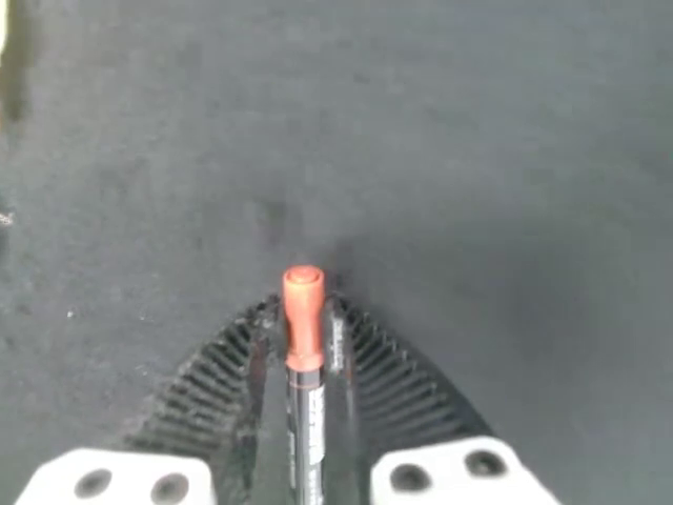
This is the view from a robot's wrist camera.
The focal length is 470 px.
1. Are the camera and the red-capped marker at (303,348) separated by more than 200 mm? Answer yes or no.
no
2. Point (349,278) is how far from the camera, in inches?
Around 5.0 in.
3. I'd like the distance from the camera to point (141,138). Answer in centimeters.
That's 11.1 cm.
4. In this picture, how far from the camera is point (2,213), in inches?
Point (2,213) sits about 4.8 in away.
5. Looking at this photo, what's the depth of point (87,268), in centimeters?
It's 12.8 cm away.
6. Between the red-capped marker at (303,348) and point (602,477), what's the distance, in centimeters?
approx 11.9 cm
